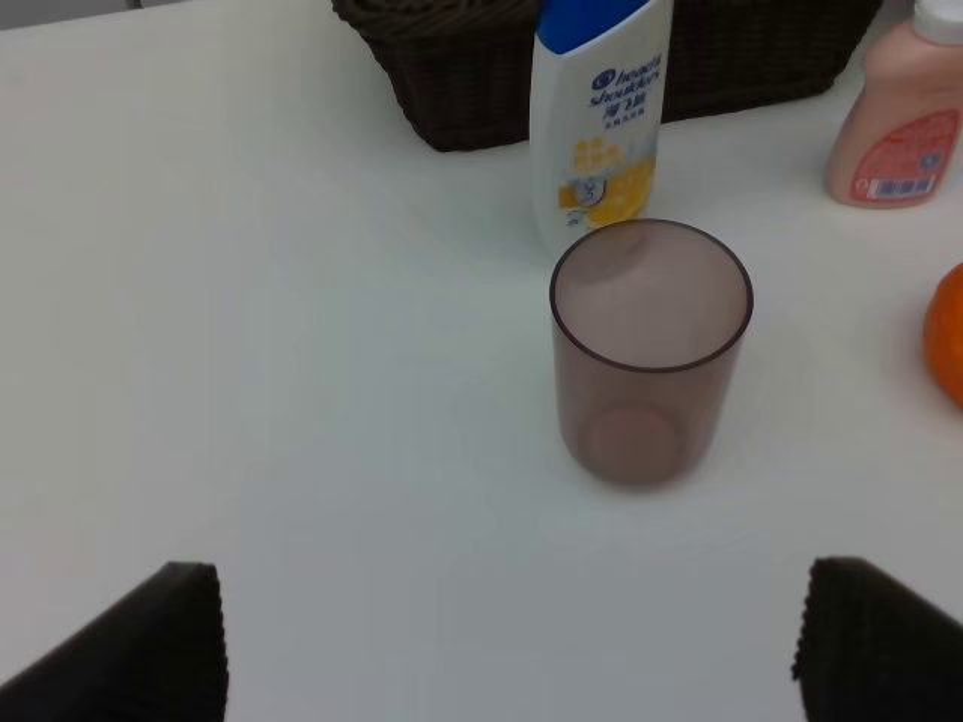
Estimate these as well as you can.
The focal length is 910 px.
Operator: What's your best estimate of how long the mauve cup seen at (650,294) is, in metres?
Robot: Around 0.108 m, longest side.
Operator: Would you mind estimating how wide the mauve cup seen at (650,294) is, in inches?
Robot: I'd say 2.6 in.
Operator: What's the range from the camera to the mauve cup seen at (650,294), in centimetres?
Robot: Approximately 36.1 cm.
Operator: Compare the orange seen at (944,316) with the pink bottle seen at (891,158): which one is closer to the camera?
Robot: Pretty sure it's the orange.
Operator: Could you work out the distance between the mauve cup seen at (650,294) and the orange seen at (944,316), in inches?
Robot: Estimated: 5.2 in.
